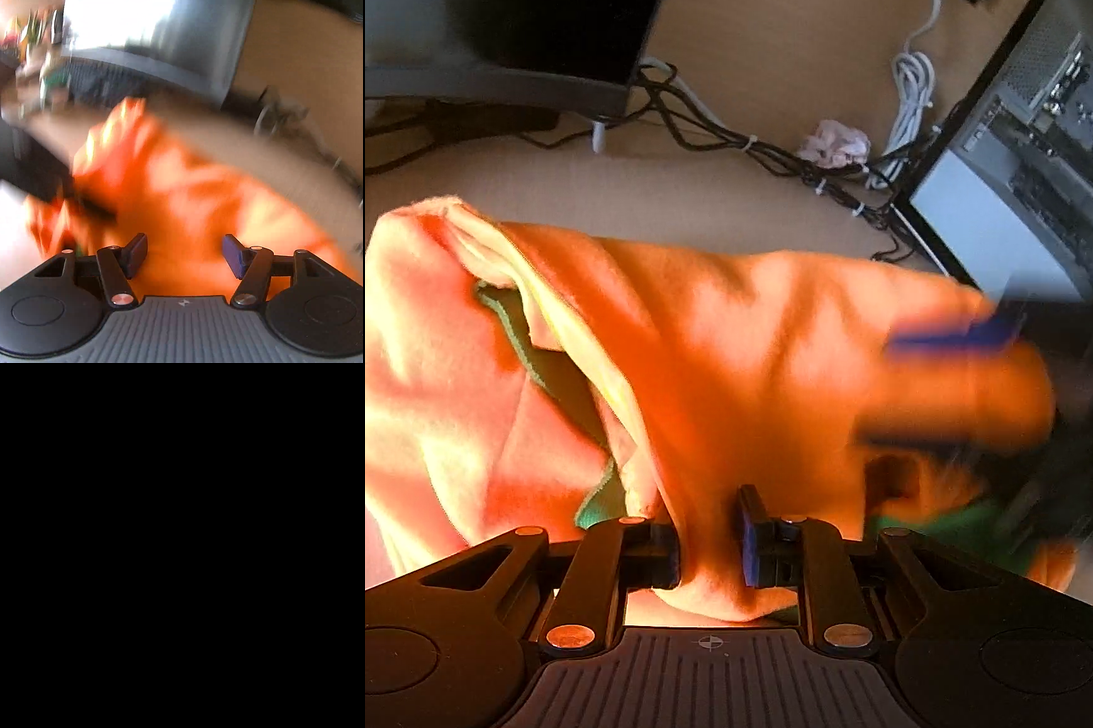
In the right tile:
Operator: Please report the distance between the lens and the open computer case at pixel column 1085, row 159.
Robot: 31.2 cm
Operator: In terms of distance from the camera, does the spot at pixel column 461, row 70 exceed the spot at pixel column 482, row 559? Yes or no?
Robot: yes
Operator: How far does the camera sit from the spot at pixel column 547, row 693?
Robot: 4.4 cm
